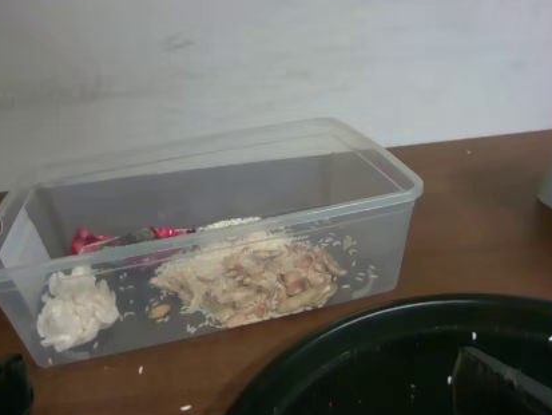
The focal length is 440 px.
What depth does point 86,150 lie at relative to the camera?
1.943 ft

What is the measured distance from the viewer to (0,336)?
1.137 ft

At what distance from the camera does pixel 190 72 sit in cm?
56.3

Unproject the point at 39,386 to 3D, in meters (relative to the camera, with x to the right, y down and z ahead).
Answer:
(-0.173, 0.130, 0.299)

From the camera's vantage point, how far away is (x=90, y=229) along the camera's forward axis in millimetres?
429

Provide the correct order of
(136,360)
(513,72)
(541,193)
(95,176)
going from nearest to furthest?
(136,360) < (95,176) < (541,193) < (513,72)

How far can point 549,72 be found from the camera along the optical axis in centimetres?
62.0

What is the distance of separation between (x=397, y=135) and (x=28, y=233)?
19.46 inches

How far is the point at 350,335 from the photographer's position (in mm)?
309

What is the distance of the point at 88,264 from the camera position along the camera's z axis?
10.28 inches

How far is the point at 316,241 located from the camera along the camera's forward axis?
0.301 m

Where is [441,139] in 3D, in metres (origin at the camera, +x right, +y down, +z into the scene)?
(0.238, -0.097, 0.648)

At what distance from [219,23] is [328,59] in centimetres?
14.6

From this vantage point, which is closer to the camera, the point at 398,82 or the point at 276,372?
the point at 276,372

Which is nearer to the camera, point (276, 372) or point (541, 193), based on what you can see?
point (276, 372)

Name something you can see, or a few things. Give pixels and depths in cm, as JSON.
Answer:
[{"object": "plain off-white wall", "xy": [215, 46], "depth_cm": 55.2}]

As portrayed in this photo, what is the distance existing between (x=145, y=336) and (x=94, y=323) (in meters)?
0.038

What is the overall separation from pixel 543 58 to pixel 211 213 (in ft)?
1.626
